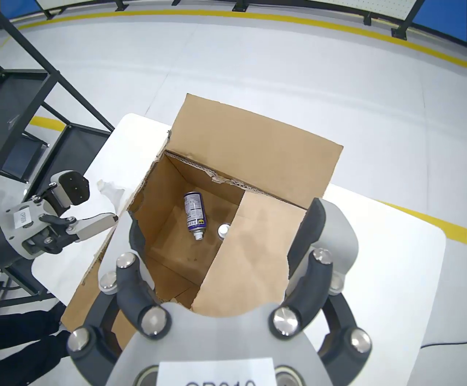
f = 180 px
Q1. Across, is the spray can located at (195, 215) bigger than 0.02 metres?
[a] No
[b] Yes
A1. [b]

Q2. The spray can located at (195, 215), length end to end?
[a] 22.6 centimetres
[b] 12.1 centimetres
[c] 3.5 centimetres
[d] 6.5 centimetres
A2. [b]

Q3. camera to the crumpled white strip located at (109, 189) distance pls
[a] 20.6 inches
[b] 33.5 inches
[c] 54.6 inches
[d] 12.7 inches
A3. [a]

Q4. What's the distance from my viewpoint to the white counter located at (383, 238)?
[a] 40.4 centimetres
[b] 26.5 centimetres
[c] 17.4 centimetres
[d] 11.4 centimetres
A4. [a]

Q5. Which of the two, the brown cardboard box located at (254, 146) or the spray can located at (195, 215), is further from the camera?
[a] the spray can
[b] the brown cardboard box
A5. [a]

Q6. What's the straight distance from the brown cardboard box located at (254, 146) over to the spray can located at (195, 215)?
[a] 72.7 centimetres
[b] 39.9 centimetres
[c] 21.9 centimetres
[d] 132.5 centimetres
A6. [c]

